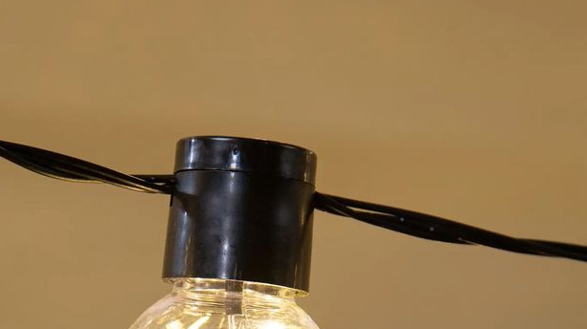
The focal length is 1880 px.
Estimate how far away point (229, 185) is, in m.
0.40
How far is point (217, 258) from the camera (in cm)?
39.7
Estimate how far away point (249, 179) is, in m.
0.40
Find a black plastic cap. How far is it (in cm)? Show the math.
Position in the image: (240, 211)
Edges: (192, 139), (298, 290)
Span in the image = √((298 - 192)² + (290 - 139)²) = 184 px
Actual span ≈ 3.9 cm
Depth = focal length × actual span / span in the image = 1880 × 3.9 / 184 = 39.8 cm
